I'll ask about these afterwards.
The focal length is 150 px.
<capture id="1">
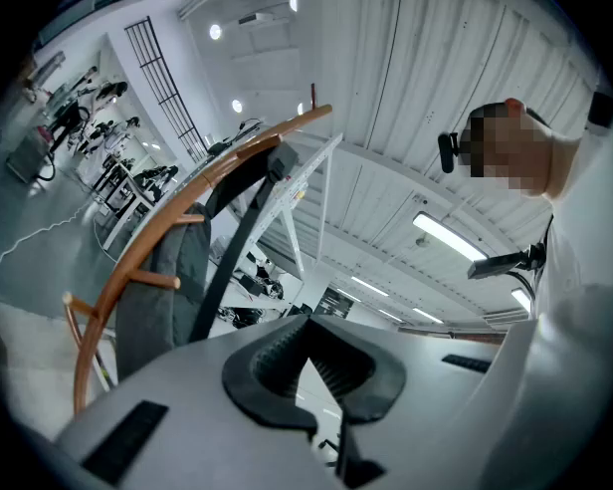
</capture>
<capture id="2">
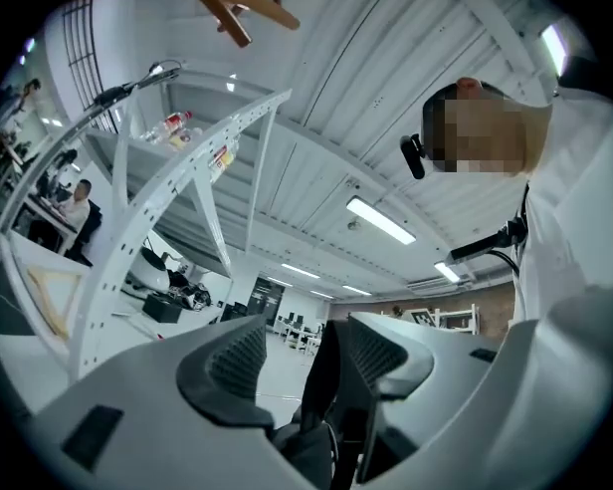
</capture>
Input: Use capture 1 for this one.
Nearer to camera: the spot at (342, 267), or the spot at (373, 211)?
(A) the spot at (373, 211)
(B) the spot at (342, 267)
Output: (A) the spot at (373, 211)
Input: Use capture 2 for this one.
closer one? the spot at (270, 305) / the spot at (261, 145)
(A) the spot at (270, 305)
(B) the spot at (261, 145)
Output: (B) the spot at (261, 145)
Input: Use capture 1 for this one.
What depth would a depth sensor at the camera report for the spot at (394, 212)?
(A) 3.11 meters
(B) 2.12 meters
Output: (B) 2.12 meters
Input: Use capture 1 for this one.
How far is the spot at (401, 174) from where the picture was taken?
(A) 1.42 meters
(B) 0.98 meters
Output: (A) 1.42 meters
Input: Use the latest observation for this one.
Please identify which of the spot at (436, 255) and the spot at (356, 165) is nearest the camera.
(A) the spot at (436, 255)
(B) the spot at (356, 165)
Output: (B) the spot at (356, 165)
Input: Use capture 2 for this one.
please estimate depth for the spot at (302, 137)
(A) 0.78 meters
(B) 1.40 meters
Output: (B) 1.40 meters
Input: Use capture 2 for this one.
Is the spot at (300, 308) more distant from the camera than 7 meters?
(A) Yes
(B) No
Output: (B) No
